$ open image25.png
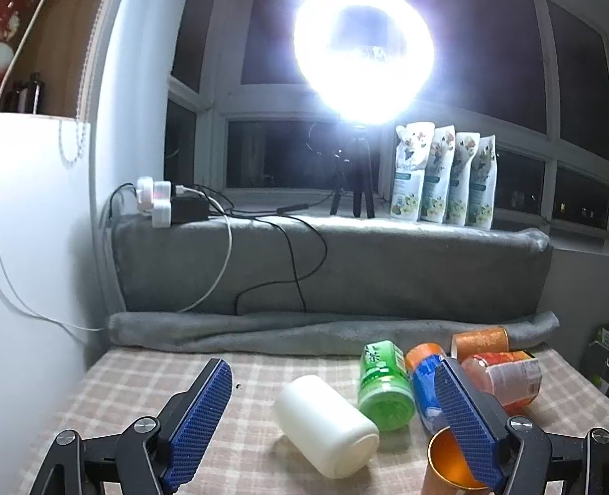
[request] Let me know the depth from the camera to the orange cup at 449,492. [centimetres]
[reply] 14 cm
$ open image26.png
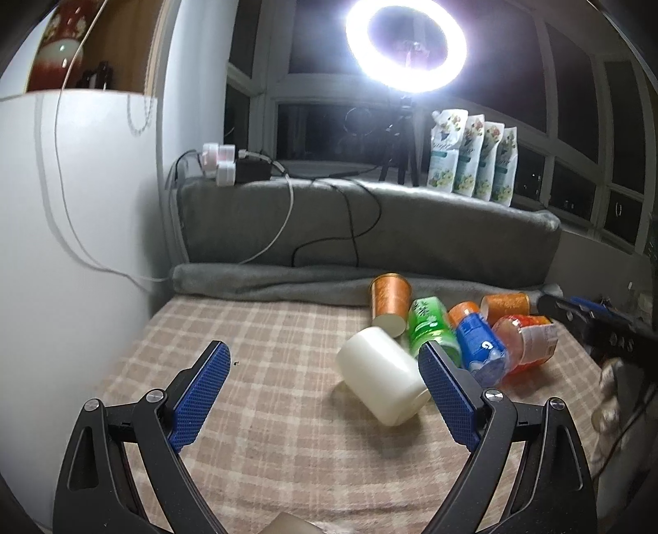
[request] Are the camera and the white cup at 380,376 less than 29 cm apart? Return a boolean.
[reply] true
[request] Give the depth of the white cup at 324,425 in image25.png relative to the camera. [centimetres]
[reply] 24 cm
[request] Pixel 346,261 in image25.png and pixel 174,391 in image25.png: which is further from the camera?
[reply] pixel 346,261 in image25.png
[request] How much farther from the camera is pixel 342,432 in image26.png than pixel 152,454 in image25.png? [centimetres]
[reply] 16 cm
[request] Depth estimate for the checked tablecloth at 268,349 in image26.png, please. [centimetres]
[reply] 33 cm
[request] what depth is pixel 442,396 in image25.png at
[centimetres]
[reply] 9 cm
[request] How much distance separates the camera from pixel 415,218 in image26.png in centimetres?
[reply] 41 cm
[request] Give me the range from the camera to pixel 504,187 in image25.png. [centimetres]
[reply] 122 cm
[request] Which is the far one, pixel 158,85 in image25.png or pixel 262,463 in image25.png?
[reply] pixel 158,85 in image25.png
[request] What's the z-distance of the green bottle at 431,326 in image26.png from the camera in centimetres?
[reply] 30 cm
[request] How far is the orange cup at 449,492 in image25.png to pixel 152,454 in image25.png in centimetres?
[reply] 20 cm
